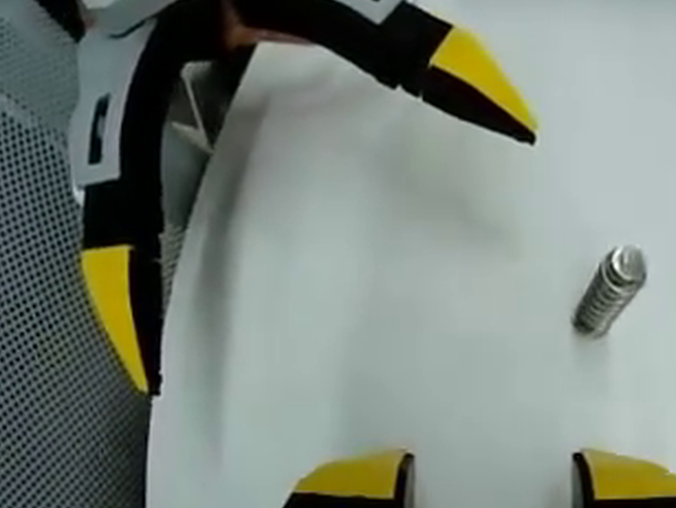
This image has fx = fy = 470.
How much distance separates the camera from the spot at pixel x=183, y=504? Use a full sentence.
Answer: The camera is separated from the spot at pixel x=183, y=504 by 18.1 centimetres.
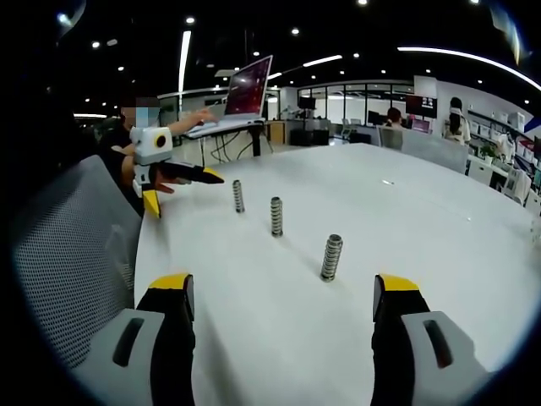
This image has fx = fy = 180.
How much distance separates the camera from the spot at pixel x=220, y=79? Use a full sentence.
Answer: The camera is separated from the spot at pixel x=220, y=79 by 455.3 centimetres.
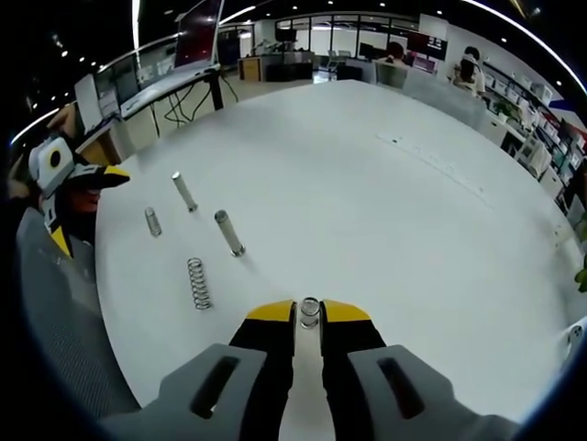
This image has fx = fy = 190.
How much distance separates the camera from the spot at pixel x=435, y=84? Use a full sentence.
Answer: The camera is separated from the spot at pixel x=435, y=84 by 67.1 centimetres.
